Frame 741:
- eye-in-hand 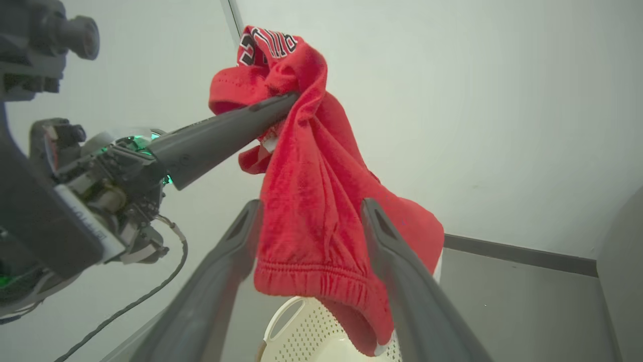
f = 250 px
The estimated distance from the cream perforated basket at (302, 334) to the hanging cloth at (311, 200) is 483 millimeters.
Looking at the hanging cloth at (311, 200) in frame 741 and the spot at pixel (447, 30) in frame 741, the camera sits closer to the hanging cloth at (311, 200) in frame 741.
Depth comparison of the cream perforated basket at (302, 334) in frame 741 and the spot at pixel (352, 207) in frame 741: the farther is the cream perforated basket at (302, 334) in frame 741.
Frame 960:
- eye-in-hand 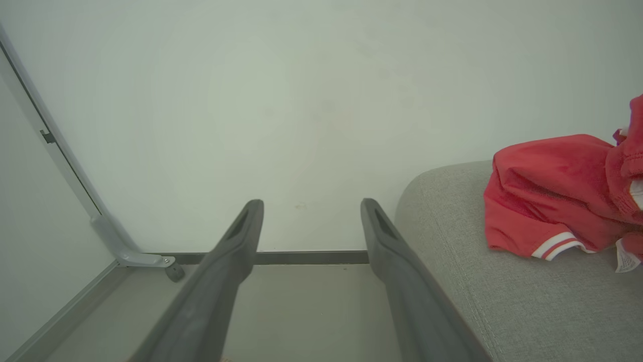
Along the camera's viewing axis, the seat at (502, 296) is 227 millimeters out.
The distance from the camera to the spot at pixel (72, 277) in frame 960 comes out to 666 millimeters.
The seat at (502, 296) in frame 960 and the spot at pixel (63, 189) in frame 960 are 1004 millimeters apart.
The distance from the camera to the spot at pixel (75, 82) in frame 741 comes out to 445 millimeters.
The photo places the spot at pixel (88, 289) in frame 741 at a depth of 524 millimeters.
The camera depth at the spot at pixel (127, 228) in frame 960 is 794 millimeters.
